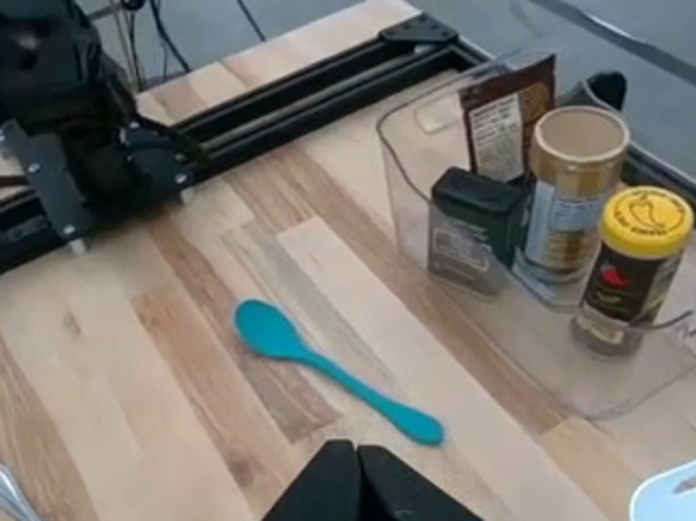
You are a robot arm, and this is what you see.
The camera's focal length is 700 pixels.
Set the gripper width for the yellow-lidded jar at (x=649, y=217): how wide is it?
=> 4.5 cm
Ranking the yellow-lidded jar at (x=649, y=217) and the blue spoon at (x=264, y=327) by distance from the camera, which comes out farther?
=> The blue spoon
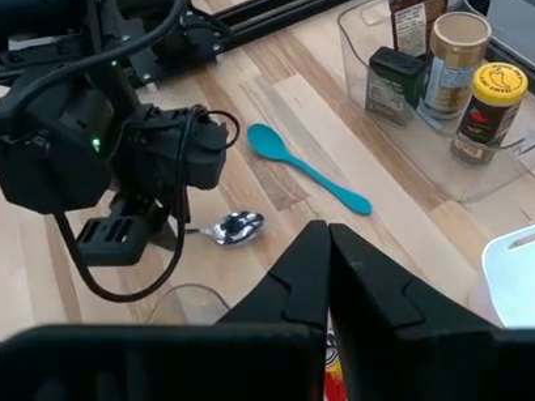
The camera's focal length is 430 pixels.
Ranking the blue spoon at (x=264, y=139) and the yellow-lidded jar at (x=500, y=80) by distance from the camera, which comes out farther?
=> The blue spoon
